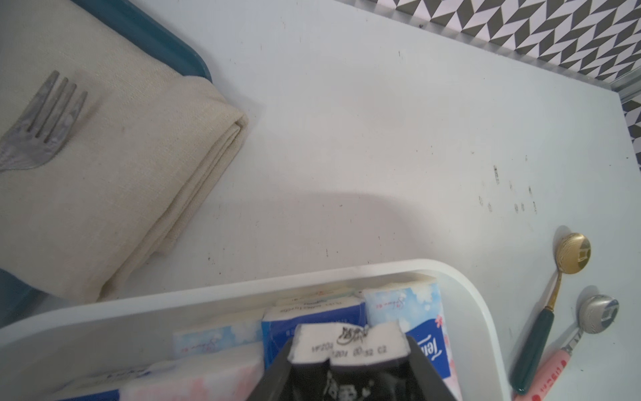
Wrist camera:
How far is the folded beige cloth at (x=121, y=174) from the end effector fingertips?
6 inches
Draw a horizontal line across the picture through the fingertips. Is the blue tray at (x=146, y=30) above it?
yes
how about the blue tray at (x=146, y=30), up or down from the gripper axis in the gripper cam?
up
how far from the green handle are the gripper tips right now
10 inches
